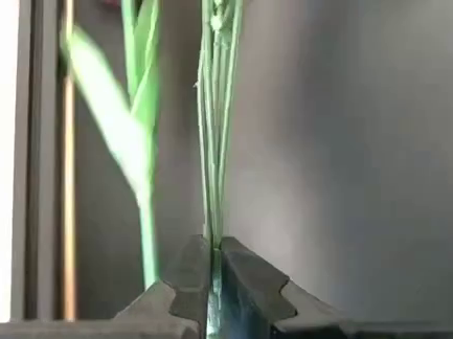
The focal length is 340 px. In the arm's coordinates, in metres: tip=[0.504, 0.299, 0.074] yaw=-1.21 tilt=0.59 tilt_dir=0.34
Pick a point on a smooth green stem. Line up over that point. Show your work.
Smooth green stem: at (134, 80)
Spot straight below the gripper: (202, 259)
Gap right in the image ≈ -0.034 m
Gap up in the image ≈ 0.090 m
Image right, in the arm's axes = (cos(yaw), sin(yaw)) = (cos(-1.21), sin(-1.21)) = (0.353, -0.936)
Image up, in the arm's axes = (-sin(yaw), cos(yaw)) = (0.936, 0.353)
Move = gap right × image right + gap up × image up = -0.034 × (0.353, -0.936) + 0.090 × (0.936, 0.353) = (0.072, 0.064) m
New position = tip + move = (0.504, 0.299) + (0.072, 0.064) = (0.576, 0.363) m
Distance to move = √(0.072² + 0.064²) = 0.096 m
Lined up before the move (within 0.02 m)? 0.096 ≥ 0.02, so no
